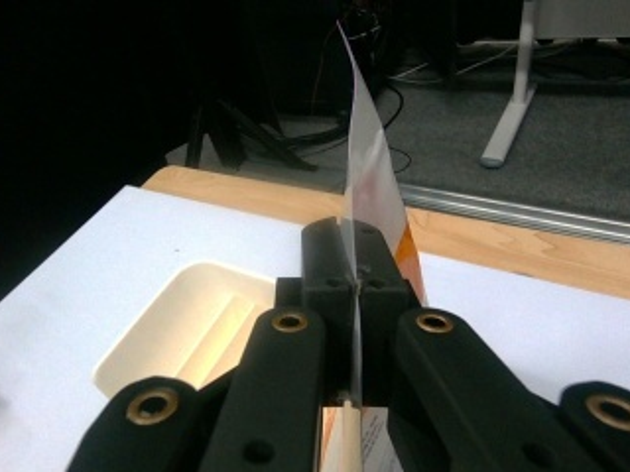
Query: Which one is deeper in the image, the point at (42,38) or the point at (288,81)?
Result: point at (288,81)
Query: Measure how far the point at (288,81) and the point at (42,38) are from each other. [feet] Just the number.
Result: 3.1
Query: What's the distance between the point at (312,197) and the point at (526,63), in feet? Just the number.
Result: 4.4
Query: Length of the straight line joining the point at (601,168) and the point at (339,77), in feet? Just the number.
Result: 3.1
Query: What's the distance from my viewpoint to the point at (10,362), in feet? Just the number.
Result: 1.4
